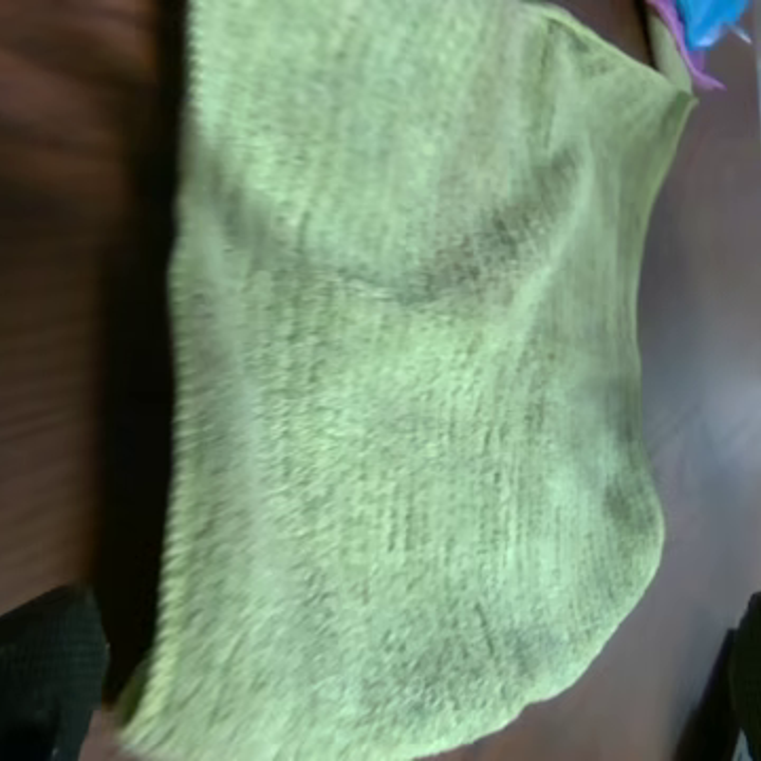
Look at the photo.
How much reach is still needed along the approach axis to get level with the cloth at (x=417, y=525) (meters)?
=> 0.11 meters
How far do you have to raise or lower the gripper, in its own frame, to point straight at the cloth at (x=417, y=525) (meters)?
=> down: 0.07 meters
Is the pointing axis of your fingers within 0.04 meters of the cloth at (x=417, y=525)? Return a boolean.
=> false
